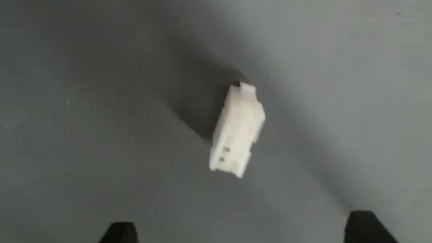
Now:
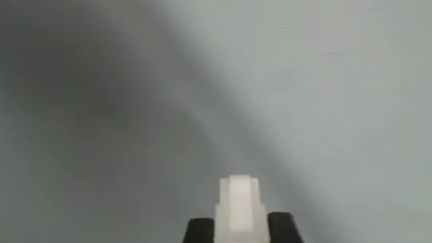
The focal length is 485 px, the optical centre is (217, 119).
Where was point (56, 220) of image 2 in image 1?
[144, 154]
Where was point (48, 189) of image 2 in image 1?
[137, 123]
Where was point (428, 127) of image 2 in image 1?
out of view
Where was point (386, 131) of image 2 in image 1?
out of view
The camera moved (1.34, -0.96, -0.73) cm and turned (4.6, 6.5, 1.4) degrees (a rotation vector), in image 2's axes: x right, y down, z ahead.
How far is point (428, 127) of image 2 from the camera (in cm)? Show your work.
Same point in image 1: out of view, so can't triangulate
Depth by eye ≈ 19.9 cm
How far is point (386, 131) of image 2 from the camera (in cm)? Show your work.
Same point in image 1: out of view, so can't triangulate
Depth by eye ≈ 19.7 cm
